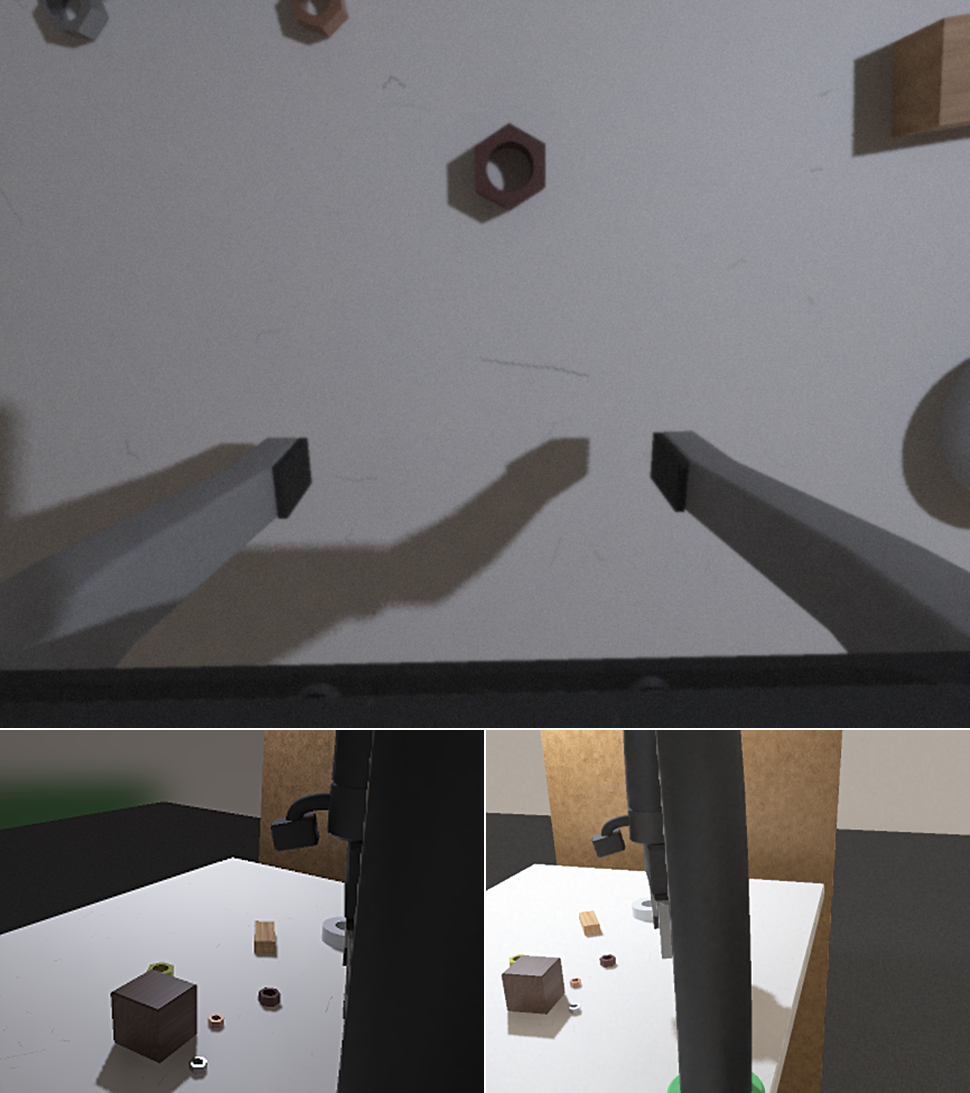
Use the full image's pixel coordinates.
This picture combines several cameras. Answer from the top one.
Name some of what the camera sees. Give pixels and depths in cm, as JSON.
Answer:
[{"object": "nut", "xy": [518, 143], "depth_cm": 14.0}]

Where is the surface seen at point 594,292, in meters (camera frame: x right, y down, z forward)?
(0.034, -0.022, 0.159)

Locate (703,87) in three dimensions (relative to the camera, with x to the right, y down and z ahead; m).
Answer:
(0.061, -0.077, 0.145)

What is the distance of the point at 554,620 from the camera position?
18.6 centimetres

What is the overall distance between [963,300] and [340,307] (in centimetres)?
19.1

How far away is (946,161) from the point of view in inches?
5.89

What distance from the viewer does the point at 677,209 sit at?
0.502 feet

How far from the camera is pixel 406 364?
0.539 ft

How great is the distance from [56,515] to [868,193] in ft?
0.915

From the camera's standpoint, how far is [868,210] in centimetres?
15.3

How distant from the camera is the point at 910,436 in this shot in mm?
169

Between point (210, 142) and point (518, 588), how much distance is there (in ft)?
0.566

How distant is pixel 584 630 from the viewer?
187 mm

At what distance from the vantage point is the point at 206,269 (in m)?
0.158

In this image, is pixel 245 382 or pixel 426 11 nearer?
pixel 426 11

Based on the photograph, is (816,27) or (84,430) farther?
(84,430)

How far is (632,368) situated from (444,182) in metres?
0.081
